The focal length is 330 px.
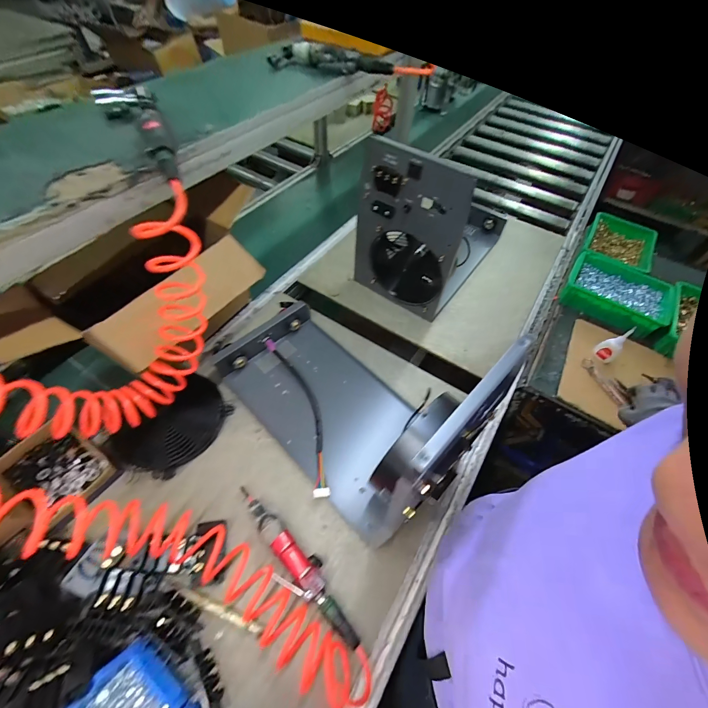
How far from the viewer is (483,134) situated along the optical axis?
137.4 cm

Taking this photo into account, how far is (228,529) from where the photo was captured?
22.82 inches

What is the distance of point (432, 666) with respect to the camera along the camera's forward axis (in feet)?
1.336

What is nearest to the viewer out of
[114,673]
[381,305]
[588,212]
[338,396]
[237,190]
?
[114,673]

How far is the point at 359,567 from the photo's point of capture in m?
0.564

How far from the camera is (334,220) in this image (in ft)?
4.125

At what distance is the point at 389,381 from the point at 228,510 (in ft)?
1.364

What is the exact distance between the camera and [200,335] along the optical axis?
1.926 feet

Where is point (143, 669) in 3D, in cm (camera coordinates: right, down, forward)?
(-28.6, 42.8, 44.6)

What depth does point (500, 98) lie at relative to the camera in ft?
4.801

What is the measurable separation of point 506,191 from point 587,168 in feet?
1.216

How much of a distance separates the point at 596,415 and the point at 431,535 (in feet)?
1.421

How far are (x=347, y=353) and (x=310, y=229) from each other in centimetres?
71.1

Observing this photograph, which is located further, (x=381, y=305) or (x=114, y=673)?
(x=381, y=305)

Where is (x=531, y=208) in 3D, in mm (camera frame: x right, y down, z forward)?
(623, -512, 1162)

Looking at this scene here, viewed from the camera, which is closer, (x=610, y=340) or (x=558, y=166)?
(x=610, y=340)

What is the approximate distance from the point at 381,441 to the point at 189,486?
37.0cm

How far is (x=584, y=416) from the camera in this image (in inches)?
28.02

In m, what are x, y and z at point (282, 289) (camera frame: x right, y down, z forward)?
(-0.200, -0.179, 0.911)

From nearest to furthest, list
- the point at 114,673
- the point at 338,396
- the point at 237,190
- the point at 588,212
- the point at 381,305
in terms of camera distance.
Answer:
the point at 114,673 < the point at 338,396 < the point at 381,305 < the point at 237,190 < the point at 588,212

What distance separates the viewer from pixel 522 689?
8.08 inches

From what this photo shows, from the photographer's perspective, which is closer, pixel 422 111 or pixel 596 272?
pixel 596 272

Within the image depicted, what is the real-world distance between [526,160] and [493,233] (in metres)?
0.453
